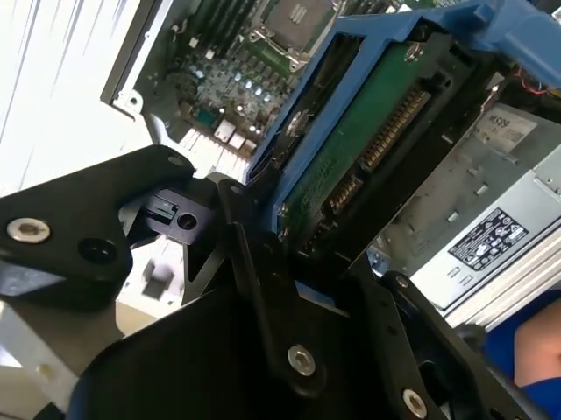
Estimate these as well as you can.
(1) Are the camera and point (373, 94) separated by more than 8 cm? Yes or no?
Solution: yes
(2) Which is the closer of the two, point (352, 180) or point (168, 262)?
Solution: point (352, 180)
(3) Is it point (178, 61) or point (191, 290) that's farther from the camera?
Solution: point (178, 61)
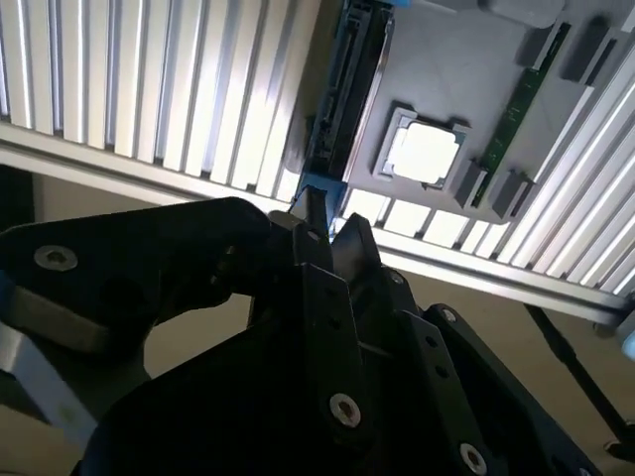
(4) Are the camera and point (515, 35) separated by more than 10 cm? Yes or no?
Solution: yes
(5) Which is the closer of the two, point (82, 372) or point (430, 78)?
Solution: point (82, 372)
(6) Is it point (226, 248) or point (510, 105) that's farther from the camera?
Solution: point (510, 105)
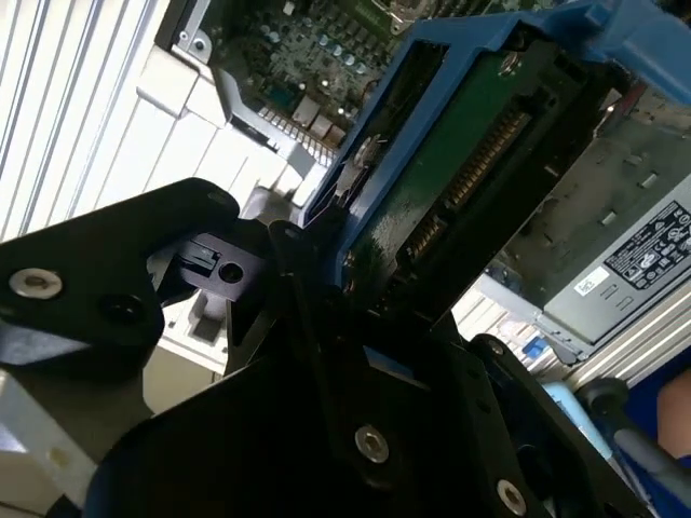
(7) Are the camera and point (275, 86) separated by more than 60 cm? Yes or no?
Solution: no
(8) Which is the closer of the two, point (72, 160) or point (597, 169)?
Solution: point (597, 169)
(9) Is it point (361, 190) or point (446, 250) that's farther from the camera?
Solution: point (361, 190)
